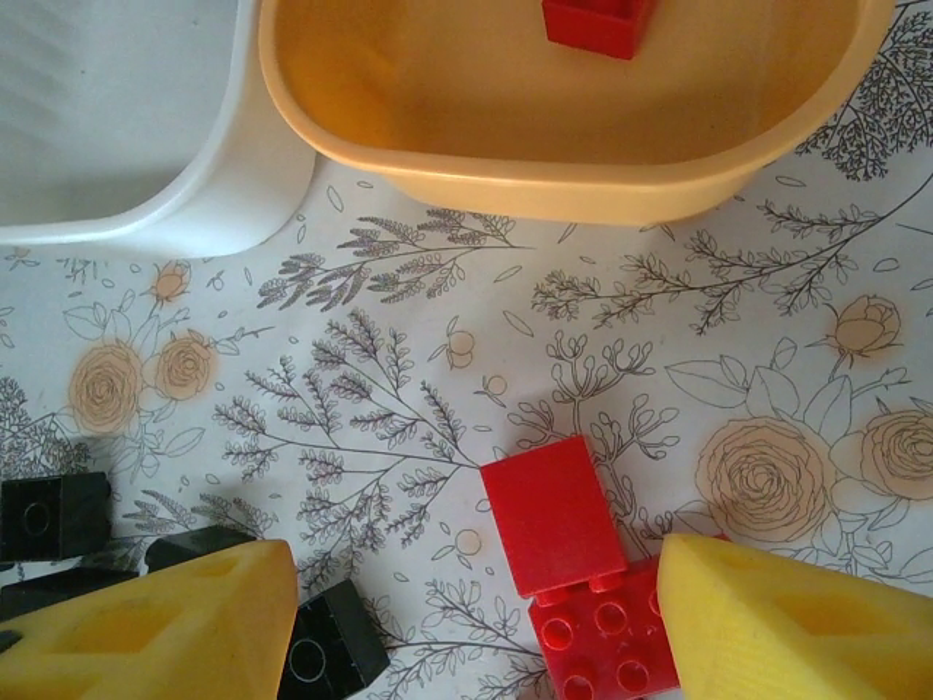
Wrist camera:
The Euclidean distance from the gripper fingertips to the red block @ (607, 28) is 7 inches.
The forward distance from the fingertips along the gripper's axis to the black cube @ (56, 516) is 4 inches.
Counting only the direction the gripper points, the red lego @ (559, 535) is ahead of the jaw tips by 2 inches.
The red lego @ (559, 535) is positioned to the gripper's right.
The TCP must translate sideways to align with the black cube @ (56, 516), by 6 inches to the left.
